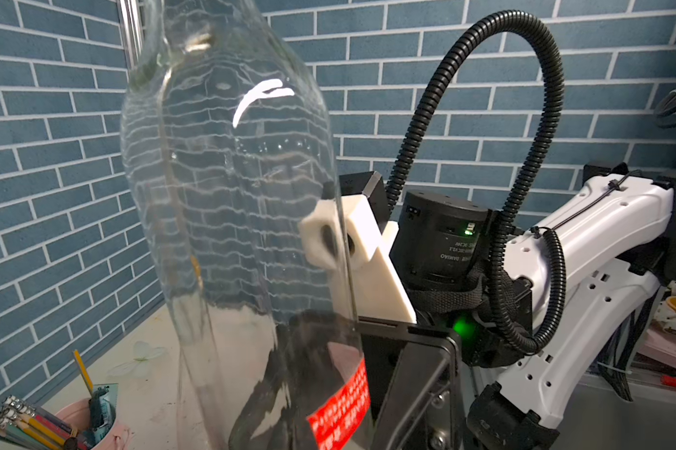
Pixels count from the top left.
| the label @ (x=340, y=406) left or right of hand | right |
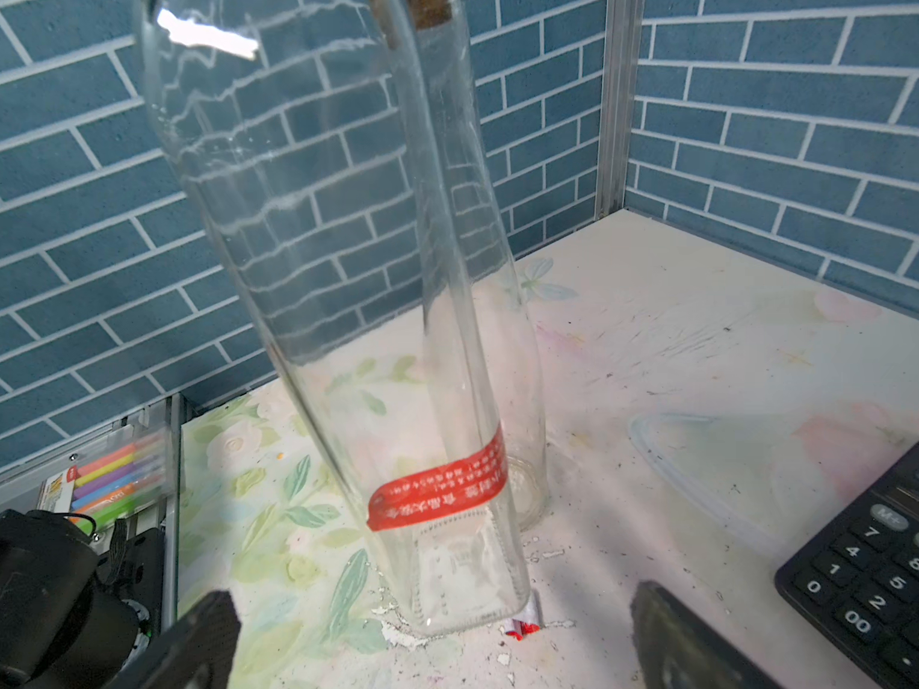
| the torn red-and-white label scrap @ (x=525, y=626) left or right of hand | right |
